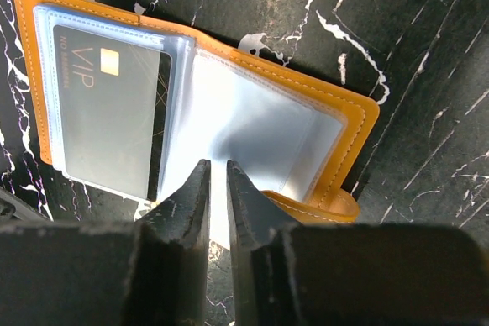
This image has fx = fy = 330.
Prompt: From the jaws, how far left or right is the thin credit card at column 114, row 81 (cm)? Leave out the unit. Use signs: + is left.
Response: 4.6

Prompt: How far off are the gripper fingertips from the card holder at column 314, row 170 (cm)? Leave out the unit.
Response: 4.4

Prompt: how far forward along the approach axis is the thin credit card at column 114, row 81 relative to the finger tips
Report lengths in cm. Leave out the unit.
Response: 2.7

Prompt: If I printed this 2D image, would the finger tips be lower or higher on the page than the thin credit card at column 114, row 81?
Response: lower

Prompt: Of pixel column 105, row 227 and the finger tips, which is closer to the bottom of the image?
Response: pixel column 105, row 227

